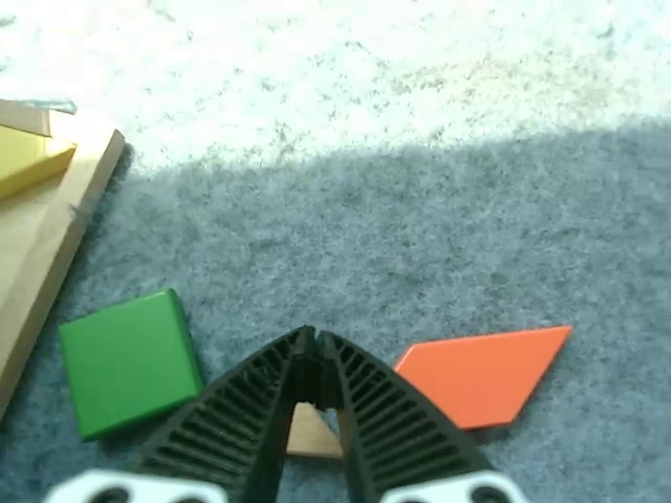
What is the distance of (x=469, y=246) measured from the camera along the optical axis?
0.513 feet

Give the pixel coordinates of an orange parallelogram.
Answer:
[481, 372]

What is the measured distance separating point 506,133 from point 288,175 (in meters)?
0.078

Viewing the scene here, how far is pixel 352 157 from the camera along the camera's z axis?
0.166m

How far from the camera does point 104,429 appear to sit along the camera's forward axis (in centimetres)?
13.2

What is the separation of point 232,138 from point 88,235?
0.058m

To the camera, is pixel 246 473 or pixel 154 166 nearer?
pixel 246 473

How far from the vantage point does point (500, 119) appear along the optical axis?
17.0 centimetres

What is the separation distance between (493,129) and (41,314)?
0.528ft

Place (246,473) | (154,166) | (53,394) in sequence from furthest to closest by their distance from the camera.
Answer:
1. (154,166)
2. (53,394)
3. (246,473)

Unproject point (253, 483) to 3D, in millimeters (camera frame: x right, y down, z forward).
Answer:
(-16, 40, 82)

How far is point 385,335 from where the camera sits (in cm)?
14.9

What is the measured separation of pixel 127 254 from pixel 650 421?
6.73 inches

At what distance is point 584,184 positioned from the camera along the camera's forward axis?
16.2 centimetres

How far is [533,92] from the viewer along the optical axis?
6.80 inches

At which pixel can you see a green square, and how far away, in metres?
(128,362), 0.138 metres

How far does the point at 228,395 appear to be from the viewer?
0.323 feet

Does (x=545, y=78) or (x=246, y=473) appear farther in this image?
(x=545, y=78)

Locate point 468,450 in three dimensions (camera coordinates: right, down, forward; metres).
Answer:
(0.021, 0.035, 0.084)
